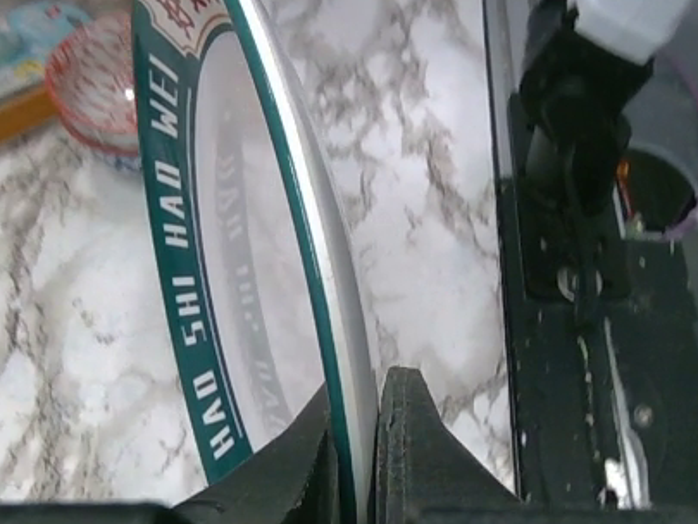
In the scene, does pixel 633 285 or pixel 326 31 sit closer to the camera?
pixel 633 285

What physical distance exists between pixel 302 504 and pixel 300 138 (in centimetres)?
5.7

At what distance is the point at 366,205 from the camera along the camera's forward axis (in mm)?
487

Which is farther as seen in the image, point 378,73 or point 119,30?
point 378,73

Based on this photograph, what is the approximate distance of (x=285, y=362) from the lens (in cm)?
20.8

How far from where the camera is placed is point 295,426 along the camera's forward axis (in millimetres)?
107

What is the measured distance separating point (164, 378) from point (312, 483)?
1.130ft

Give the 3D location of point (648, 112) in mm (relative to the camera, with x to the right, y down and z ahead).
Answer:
(248, -123, 546)

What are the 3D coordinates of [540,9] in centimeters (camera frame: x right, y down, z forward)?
(11.6, -15.2, 40.7)

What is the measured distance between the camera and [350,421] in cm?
10.1

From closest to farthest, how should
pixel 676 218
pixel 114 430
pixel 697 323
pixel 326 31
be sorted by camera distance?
pixel 114 430 < pixel 697 323 < pixel 676 218 < pixel 326 31

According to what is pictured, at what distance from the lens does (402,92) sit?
560 millimetres

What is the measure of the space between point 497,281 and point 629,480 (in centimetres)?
15.1

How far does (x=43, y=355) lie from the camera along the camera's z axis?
16.49 inches

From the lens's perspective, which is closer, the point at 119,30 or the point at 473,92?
the point at 119,30

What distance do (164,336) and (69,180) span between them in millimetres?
157

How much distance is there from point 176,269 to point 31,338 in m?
0.224

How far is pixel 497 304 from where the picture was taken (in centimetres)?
43.8

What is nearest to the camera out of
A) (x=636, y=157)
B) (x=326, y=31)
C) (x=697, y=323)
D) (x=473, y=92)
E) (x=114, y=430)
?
(x=114, y=430)

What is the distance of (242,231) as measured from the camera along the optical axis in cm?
22.2

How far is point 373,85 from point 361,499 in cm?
50.6

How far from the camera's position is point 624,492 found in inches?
14.24

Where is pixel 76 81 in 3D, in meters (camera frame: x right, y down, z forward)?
(-0.182, -0.120, 0.475)
